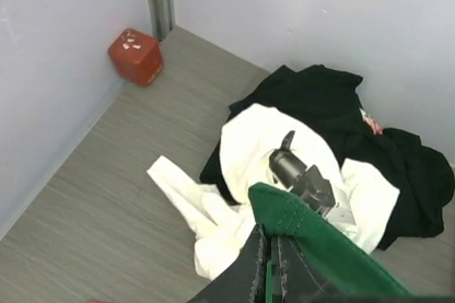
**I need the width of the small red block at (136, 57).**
Approximately 0.075 m.

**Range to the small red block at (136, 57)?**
Depth: 0.622 m.

